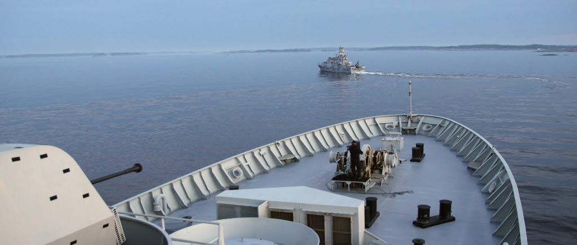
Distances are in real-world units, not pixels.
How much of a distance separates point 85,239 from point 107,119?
37.9 meters

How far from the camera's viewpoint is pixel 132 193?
2202cm

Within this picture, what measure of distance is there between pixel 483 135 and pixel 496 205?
22.9 meters

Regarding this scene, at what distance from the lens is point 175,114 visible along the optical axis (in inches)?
1724

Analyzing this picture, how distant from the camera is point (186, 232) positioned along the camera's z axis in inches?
304

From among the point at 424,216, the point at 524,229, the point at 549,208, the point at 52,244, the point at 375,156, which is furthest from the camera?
the point at 549,208

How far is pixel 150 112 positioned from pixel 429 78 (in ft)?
163

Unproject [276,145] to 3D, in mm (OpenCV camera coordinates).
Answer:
(-444, 898, 16750)

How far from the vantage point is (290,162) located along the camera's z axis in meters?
16.5

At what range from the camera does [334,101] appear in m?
52.6

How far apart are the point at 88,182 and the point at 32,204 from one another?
2.50ft

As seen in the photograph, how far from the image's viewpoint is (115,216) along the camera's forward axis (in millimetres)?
6281

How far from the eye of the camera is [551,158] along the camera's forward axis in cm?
2555

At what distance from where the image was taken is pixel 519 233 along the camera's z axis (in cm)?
852

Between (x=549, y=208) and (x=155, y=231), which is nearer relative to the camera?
(x=155, y=231)

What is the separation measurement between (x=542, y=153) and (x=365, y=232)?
73.5 feet

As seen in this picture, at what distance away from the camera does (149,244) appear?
669cm

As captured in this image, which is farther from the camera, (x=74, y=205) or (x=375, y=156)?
(x=375, y=156)

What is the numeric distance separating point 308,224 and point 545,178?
18577 mm

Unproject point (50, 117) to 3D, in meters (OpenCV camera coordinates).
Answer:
(-22.79, -0.46, 41.75)

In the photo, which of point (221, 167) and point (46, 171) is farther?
point (221, 167)

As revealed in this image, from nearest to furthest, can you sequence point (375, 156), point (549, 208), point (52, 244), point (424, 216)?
point (52, 244)
point (424, 216)
point (375, 156)
point (549, 208)

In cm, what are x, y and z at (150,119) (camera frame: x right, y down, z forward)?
(-1278, -24, 4047)
